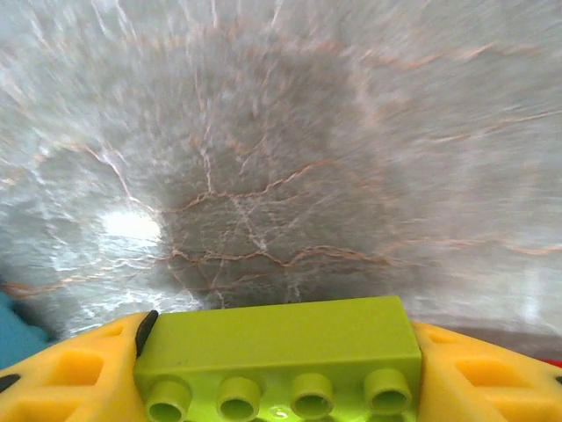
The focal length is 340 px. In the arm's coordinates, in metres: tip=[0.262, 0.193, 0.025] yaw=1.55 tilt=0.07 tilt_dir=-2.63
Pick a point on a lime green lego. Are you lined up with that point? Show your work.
Lime green lego: pixel (281, 347)
Spot straight below the gripper: (286, 337)
Error right in the image ~ 0.000 m
Error up in the image ~ 0.011 m (as if seen from straight overhead; perspective puts the point's pixel below the landing spot)
Image right, in the arm's axes = (cos(yaw), sin(yaw)) = (cos(1.55), sin(1.55)) = (0.021, 1.000)
Image up, in the arm's axes = (-sin(yaw), cos(yaw)) = (-1.000, 0.021)
Move = error right * image right + error up * image up = 0.000 * (0.021, 1.000) + 0.011 * (-1.000, 0.021) = (-0.011, 0.000) m
Goal = tip + move = (0.262, 0.193) + (-0.011, 0.000) = (0.251, 0.193) m
Distance to move = sqrt((-0.011)**2 + 0.000**2) = 0.011 m
Lined up (within 0.02 m)? 0.011 < 0.02, so yes
